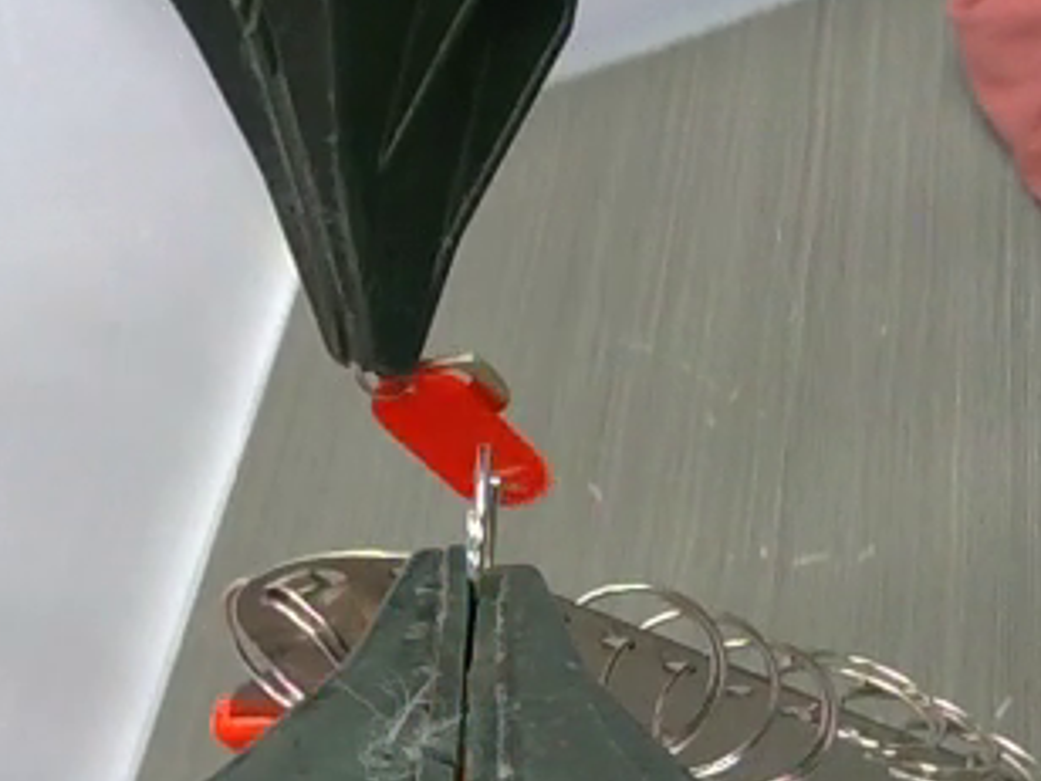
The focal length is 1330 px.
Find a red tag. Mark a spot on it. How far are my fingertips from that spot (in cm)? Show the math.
Where the fingertips would meet: at (461, 586), depth ≈ 14.9 cm
Red tag: at (437, 410), depth ≈ 25.3 cm
Ahead = object depth − fingertip depth = 25.3 − 14.9 = 10.4 cm
Right of the fingertips ≈ -0.6 cm
Down from the fingertips ≈ -2.2 cm
Total distance = √(ahead² + right² + down²) = √(10.4² + (-0.6)² + (-2.2)²) = 10.6 cm
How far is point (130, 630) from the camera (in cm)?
85.7
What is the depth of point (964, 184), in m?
0.653
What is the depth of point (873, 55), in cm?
73.9
